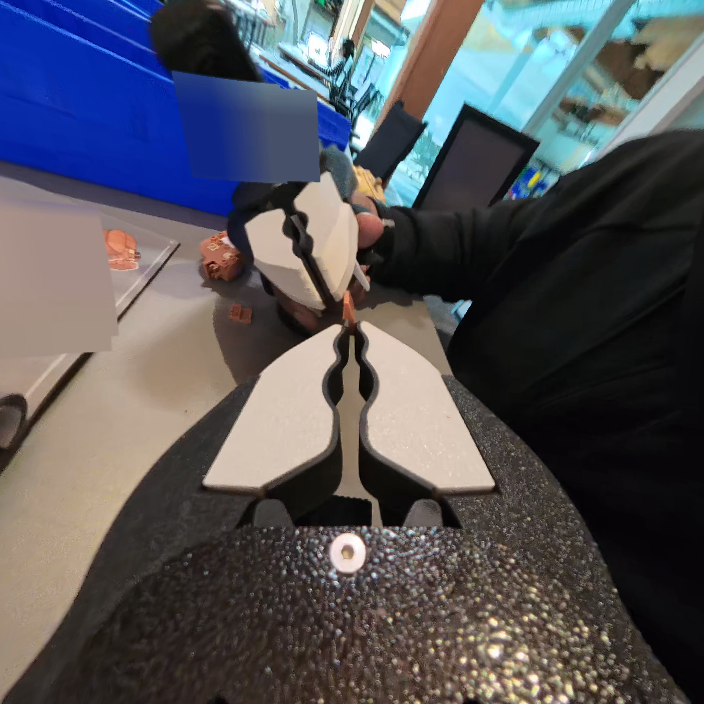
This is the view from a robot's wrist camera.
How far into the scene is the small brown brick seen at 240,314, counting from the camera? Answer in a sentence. Looking through the camera, the small brown brick seen at 240,314 is about 239 mm away.
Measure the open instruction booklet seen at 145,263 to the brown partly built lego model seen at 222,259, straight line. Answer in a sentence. The Euclidean distance from the open instruction booklet seen at 145,263 to the brown partly built lego model seen at 222,259 measures 55 mm.
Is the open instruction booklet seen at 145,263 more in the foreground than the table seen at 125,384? No.
